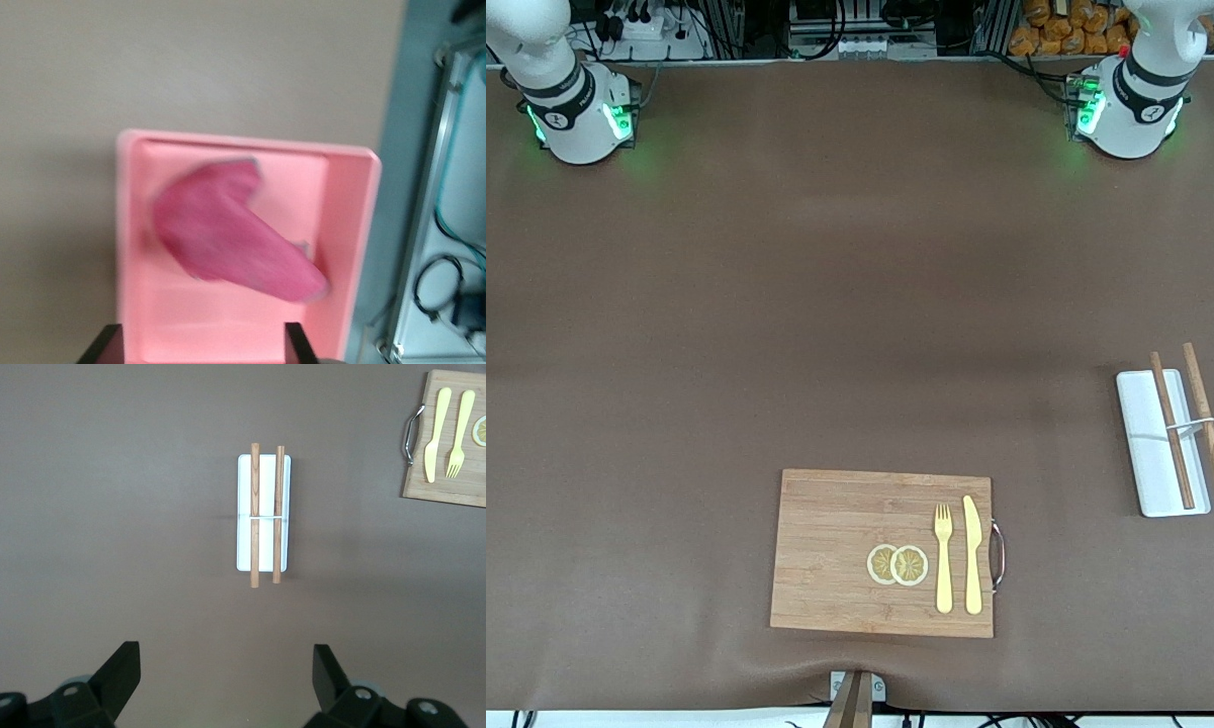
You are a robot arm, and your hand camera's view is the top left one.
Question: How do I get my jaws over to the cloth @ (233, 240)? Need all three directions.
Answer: 2.1 centimetres right, then 0.1 centimetres up, then 21.3 centimetres forward

